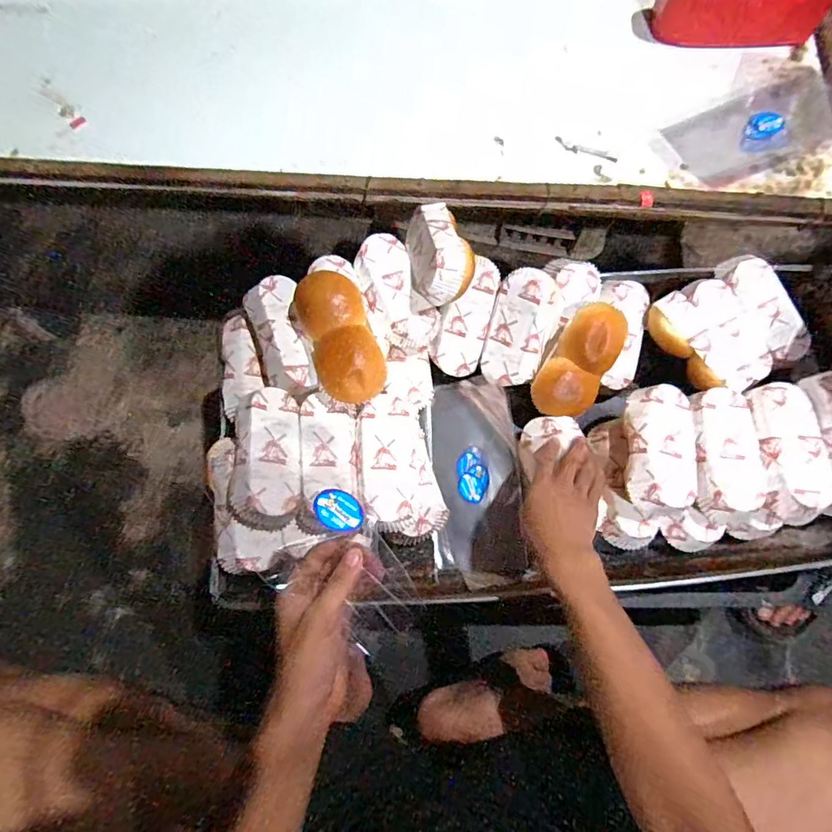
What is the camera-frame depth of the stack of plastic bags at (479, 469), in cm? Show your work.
Edge pixels: (466, 379), (484, 587)
Physical size across the view: about 26.3 cm
Size in the image = sqrt((484 - 466)^2 + (587 - 379)^2) = 209 px
Focal length: about 480 px
Depth = focal length * physical size / size in the image = 480 * 26.3 / 209 = 60.4 cm
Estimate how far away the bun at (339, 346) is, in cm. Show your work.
Edge pixels: (316, 271), (363, 404)
Physical size across the view: about 15.4 cm
Size in the image = sqrt((363 - 316)^2 + (404 - 271)^2) = 141 px
Depth = focal length * physical size / size in the image = 480 * 15.4 / 141 = 52.4 cm
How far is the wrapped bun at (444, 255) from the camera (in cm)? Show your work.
Edge pixels: (429, 203), (448, 304)
Physical size across the view: about 12.1 cm
Size in the image = sqrt((448 - 429)^2 + (304 - 203)^2) = 103 px
Depth = focal length * physical size / size in the image = 480 * 12.1 / 103 = 56.4 cm
